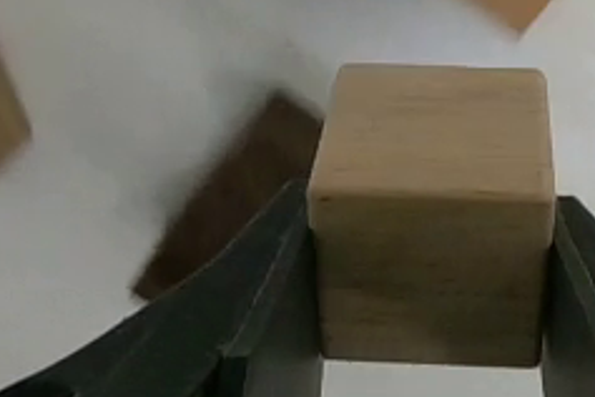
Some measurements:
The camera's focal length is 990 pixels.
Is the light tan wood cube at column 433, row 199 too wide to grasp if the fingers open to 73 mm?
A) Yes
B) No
B)
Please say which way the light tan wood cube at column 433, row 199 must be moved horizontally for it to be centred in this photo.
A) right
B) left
B)
